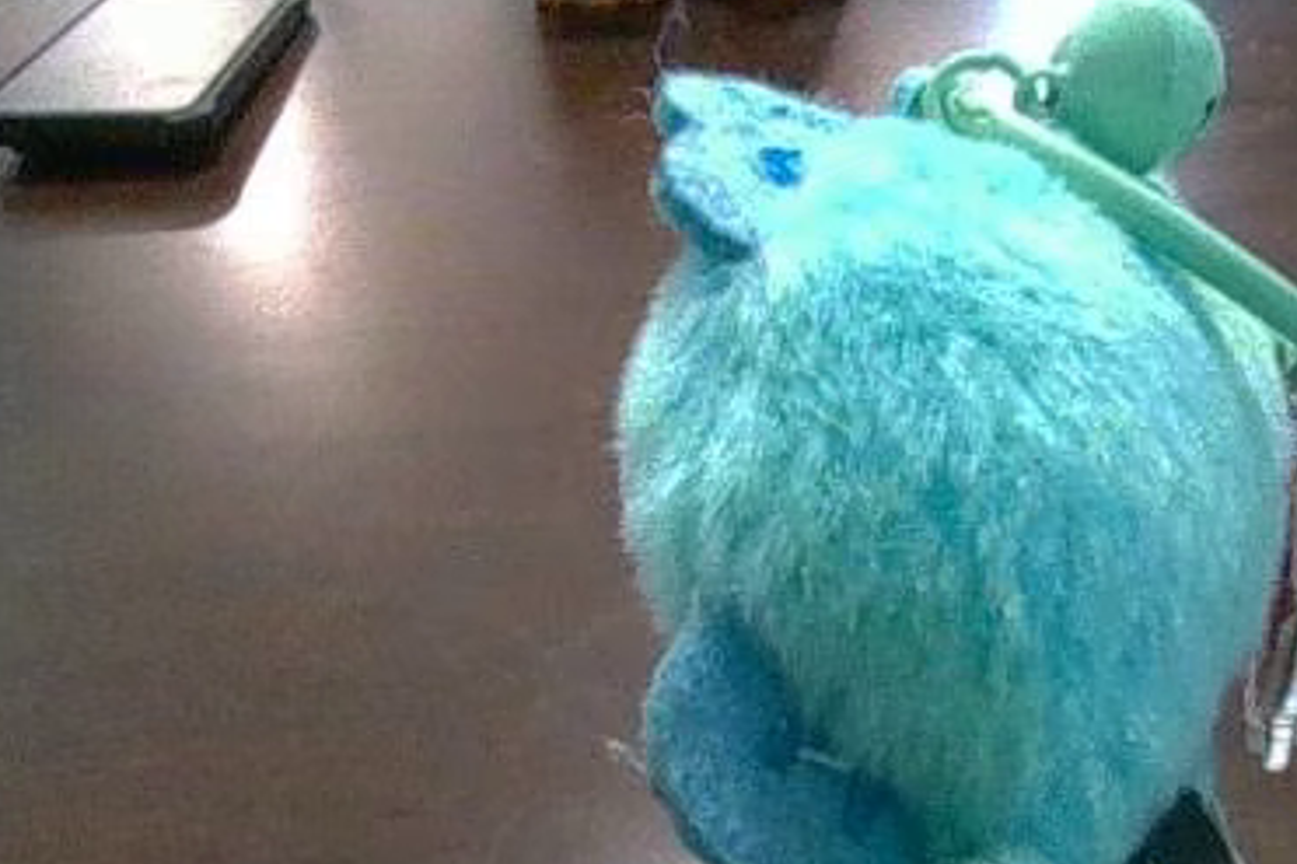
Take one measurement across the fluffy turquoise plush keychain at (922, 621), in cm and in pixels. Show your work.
True size ≈ 3.3 cm
Endpoints: (646, 586), (1242, 662)
Size in pixels = √((1242 − 646)² + (662 − 586)²) = 601 px
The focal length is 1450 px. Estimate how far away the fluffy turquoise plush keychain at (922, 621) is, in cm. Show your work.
Distance = focal length × true size ÷ size in pixels = 1450 × 3.3 ÷ 601 = 8.0 cm
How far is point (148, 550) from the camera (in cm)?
29.7
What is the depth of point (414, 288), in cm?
38.8
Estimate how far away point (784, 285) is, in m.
0.077
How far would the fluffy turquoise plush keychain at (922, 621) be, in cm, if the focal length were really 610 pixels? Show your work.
Distance = focal length × true size ÷ size in pixels = 610 × 3.3 ÷ 601 = 3.3 cm
